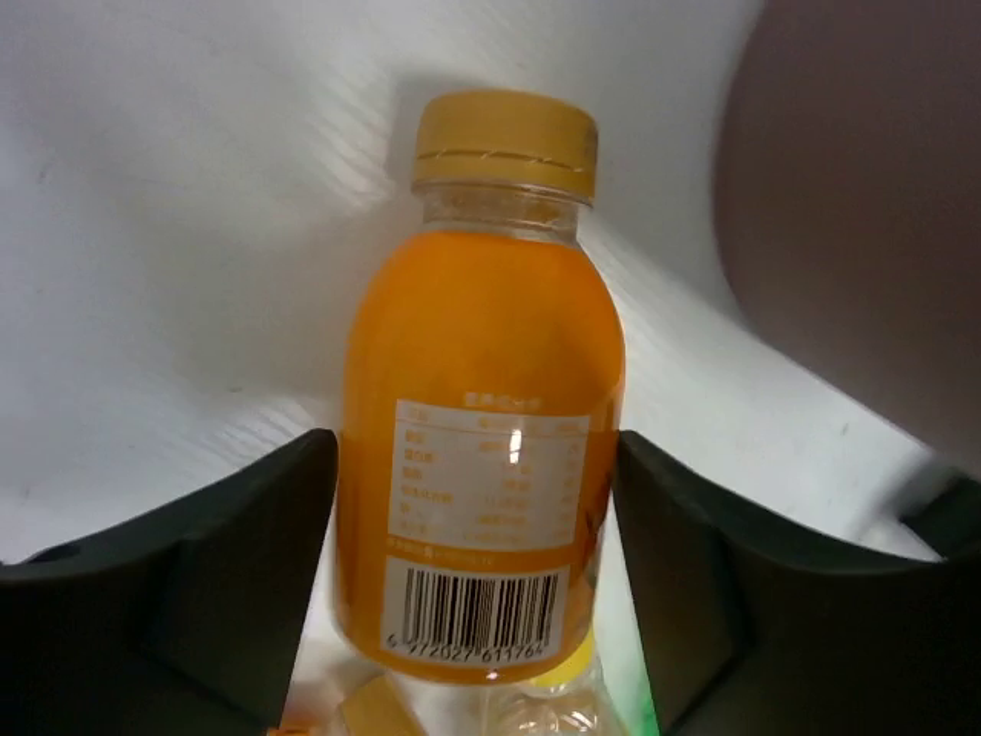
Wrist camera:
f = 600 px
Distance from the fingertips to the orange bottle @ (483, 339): four centimetres.
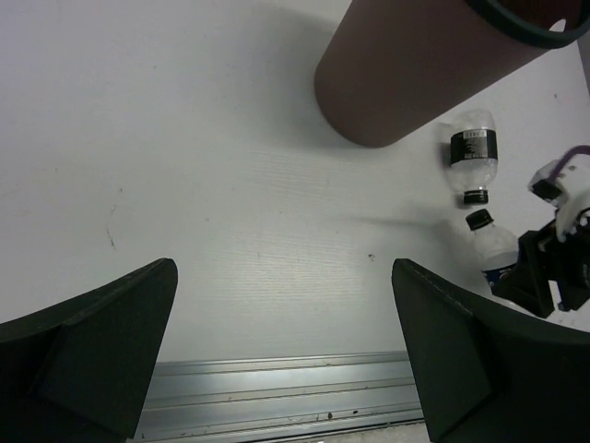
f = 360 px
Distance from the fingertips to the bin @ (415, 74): twenty-seven centimetres.
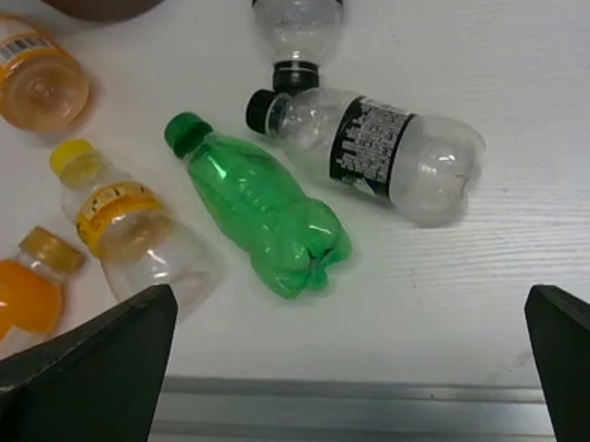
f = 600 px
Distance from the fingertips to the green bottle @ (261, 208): twenty-two centimetres.
